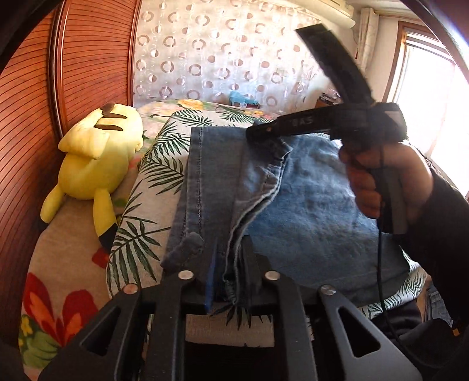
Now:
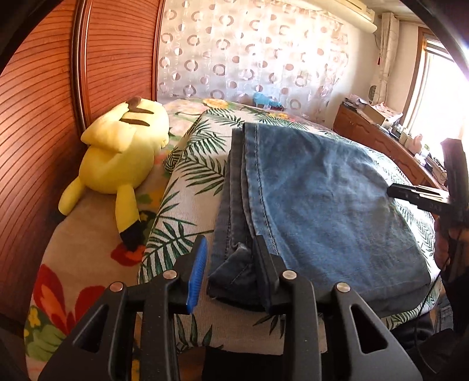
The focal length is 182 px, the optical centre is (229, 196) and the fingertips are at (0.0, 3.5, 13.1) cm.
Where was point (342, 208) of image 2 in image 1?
[302, 200]
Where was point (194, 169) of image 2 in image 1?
[157, 171]
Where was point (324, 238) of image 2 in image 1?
[278, 231]
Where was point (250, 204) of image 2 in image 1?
[200, 200]
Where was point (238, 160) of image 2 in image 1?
[196, 159]
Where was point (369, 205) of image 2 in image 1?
[333, 195]
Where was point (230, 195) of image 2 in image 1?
[187, 193]
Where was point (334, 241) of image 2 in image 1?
[290, 232]
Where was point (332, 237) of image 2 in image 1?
[287, 229]
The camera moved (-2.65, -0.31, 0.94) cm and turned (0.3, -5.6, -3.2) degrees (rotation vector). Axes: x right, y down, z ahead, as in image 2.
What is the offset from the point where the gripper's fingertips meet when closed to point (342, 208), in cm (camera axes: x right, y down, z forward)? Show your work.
In image 1: (302, 200)
Lens distortion: too large to triangulate
Estimated depth ≈ 16.9 cm
Right of the camera ≈ 12.2 cm
Down from the camera ≈ 1.3 cm
Offset = (right, down, depth) - fingertips = (12.2, 1.3, 16.9) - (0.0, 3.5, 13.1) = (12.2, -2.2, 3.8) cm
Between the fingers? no
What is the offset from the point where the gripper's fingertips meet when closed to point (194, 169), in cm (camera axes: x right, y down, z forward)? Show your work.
In image 1: (157, 171)
Lens distortion: too large to triangulate
Estimated depth ≈ 22.1 cm
Right of the camera ≈ -4.4 cm
Down from the camera ≈ -3.4 cm
Offset = (right, down, depth) - fingertips = (-4.4, -3.4, 22.1) - (0.0, 3.5, 13.1) = (-4.4, -6.9, 9.0) cm
Between the fingers? no
